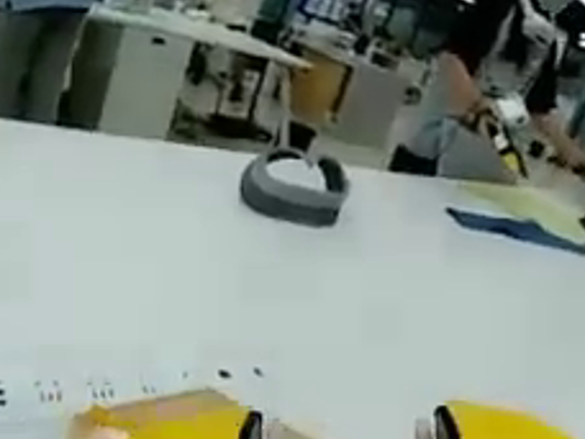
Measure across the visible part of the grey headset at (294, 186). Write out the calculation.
Actual span ≈ 16.2 cm
Endpoints: (241, 175), (344, 197)
Span in the image = √((344 − 241)² + (197 − 175)²) = 105 px
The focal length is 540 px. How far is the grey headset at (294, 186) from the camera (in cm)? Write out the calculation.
Distance from the camera = focal length × actual span / span in the image = 540 × 16.2 / 105 = 83.3 cm
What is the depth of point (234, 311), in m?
0.536
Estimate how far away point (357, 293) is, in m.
0.671
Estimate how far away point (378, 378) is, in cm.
51.0
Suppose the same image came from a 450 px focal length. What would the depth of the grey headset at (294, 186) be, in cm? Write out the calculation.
Distance from the camera = focal length × actual span / span in the image = 450 × 16.2 / 105 = 69.4 cm
